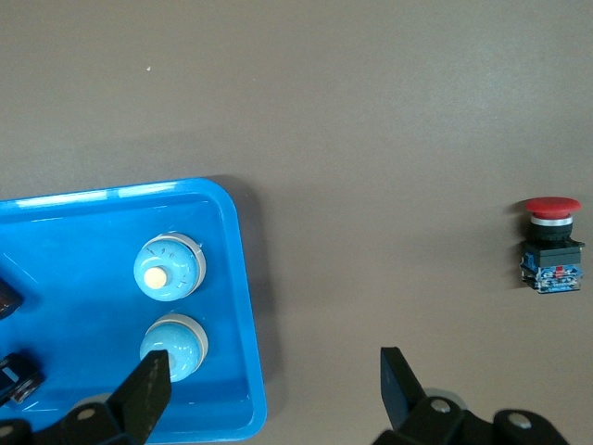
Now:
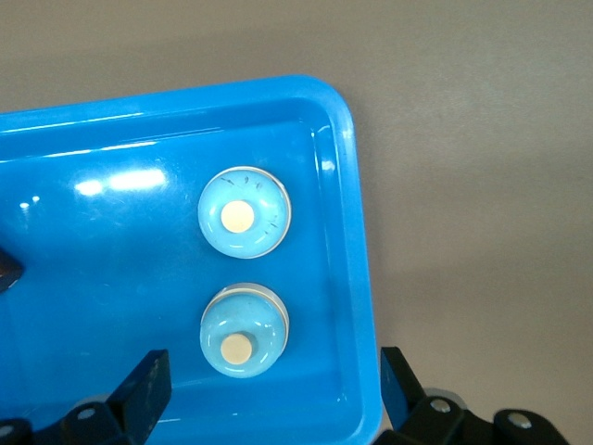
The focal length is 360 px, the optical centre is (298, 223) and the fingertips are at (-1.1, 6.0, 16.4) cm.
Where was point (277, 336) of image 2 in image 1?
[192, 354]
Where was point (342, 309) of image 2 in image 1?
[241, 335]
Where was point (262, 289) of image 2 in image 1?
[185, 319]
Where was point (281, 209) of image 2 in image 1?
[189, 270]
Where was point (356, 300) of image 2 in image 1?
[244, 331]
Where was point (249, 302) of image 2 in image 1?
[171, 331]
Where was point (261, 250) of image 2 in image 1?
[177, 297]
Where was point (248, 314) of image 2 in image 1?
[169, 340]
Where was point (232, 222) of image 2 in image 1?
[151, 281]
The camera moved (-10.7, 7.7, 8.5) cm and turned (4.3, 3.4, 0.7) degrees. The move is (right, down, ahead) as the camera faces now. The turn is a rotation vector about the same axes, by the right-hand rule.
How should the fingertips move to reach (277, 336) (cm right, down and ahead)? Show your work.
Same point in image 1: (192, 354)
Lens distortion: small
Corrected for the turn = (192, 354) rotated by (-4.3, -3.4, -0.7) degrees = (166, 390)
Shift in x = 166 - 277 = -111 px
Pixels from centre = 166 - 298 = -132 px
Depth = (focal length * move right - pixels from centre * move ahead) / shift = (360 * (-10.7) - (-132) * 8.5) / (-111) = (-3852 - (-1122)) / (-111) = -2730 / (-111) = 24.6 cm
Right of the camera = (x - centre x) * depth / focal length = (277 - 298) * 24.6 / 360 = -1.4 cm
Down from the camera = (y - centre y) * depth / focal length = (336 - 223) * 24.6 / 360 = 7.7 cm
From the fingertips = (right, down, depth) - fingertips = (-1.4, 7.7, 24.6) - (-1.1, 6.0, 16.4) = (-0.3, 1.7, 8.2) cm
Between the fingers? no
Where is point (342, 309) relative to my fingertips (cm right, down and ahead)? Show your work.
Same point in image 1: (241, 335)
Lens distortion: small
Corrected for the turn = (241, 335) rotated by (-4.3, -3.4, -0.7) degrees = (219, 368)
Shift in x = 219 - 342 = -123 px
Pixels from centre = 219 - 298 = -79 px
Depth = (focal length * move right - pixels from centre * move ahead) / shift = (360 * (-10.7) - (-79) * 8.5) / (-123) = (-3852 - (-671.5)) / (-123) = -3180.5 / (-123) = 25.9 cm
Right of the camera = (x - centre x) * depth / focal length = (342 - 298) * 25.9 / 360 = 3.2 cm
Down from the camera = (y - centre y) * depth / focal length = (309 - 223) * 25.9 / 360 = 6.2 cm
From the fingertips = (right, down, depth) - fingertips = (3.2, 6.2, 25.9) - (-1.1, 6.0, 16.4) = (4.3, 0.2, 9.5) cm
Between the fingers? no
